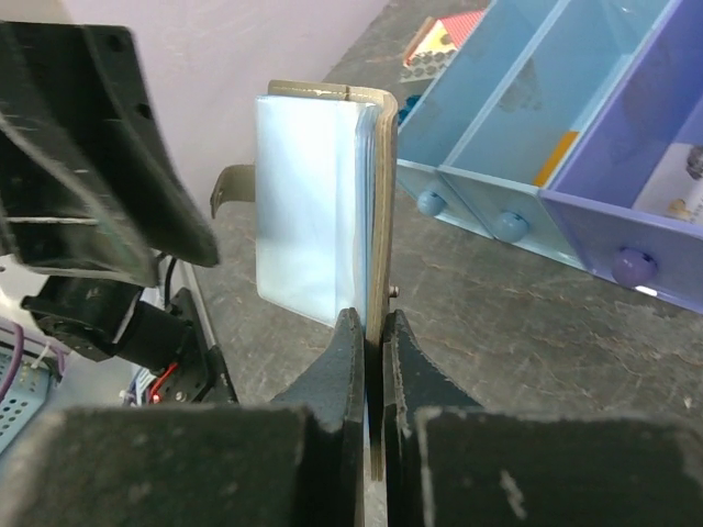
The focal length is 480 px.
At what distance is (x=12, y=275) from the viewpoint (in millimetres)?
435

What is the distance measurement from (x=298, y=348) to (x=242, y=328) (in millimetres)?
104

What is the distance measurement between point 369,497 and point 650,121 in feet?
0.828

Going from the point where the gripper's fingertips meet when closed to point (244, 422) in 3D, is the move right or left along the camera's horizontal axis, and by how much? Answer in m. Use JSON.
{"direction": "left", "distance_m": 0.016}

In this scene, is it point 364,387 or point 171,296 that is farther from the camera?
point 171,296

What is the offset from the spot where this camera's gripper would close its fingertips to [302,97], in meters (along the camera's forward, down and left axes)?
(0.052, -0.087, 0.028)

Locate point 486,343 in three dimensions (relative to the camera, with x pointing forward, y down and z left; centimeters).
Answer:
(28.8, 4.9, -8.3)

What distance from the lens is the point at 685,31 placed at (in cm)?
23.6

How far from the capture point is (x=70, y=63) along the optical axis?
213mm

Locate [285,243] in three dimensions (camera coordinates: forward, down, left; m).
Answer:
(0.217, -0.009, 0.029)

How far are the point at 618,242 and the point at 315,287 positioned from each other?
13.8 centimetres

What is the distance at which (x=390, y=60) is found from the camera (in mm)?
587

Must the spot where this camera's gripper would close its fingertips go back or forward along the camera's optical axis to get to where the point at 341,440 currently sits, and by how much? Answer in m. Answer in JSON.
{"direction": "back", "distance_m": 0.105}

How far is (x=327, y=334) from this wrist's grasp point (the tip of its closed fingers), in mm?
249

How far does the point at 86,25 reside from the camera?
0.211 m

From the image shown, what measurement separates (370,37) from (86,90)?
1.750ft

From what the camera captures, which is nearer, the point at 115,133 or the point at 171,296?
the point at 115,133

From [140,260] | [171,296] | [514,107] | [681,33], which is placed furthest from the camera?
[171,296]

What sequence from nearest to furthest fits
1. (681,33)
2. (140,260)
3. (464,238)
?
(140,260) < (681,33) < (464,238)

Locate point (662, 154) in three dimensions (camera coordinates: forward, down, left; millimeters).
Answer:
(261, -63, -180)

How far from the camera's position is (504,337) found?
0.281m

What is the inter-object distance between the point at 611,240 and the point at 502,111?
11.6cm

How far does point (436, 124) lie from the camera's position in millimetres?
355

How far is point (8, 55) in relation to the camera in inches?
7.41

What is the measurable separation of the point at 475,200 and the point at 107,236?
196mm

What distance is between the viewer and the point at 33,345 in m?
0.773

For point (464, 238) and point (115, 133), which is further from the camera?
point (464, 238)
